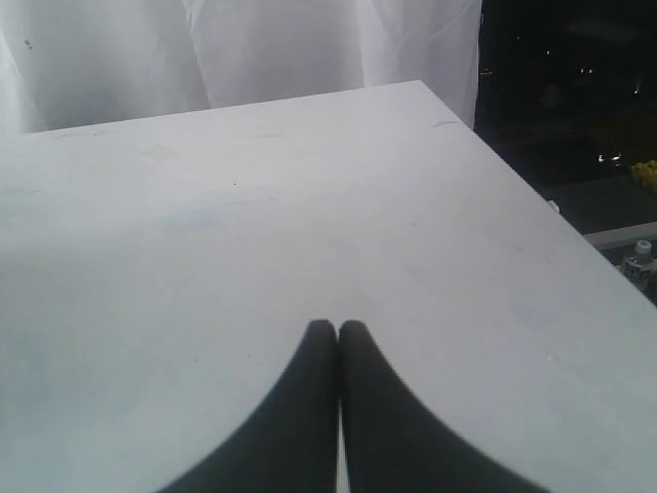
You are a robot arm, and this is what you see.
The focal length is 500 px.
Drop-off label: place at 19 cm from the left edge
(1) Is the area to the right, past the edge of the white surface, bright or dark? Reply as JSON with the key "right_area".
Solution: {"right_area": "dark"}
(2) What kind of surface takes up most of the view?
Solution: A plain white tabletop
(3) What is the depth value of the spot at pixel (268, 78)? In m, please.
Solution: 0.751 m.
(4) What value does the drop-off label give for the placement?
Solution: The label gives a value of 19 cm.
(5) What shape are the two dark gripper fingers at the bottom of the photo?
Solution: Tapered, like narrow triangles
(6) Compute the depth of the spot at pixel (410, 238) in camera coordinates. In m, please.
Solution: 0.423 m.
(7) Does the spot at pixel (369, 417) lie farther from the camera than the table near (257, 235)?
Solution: No.
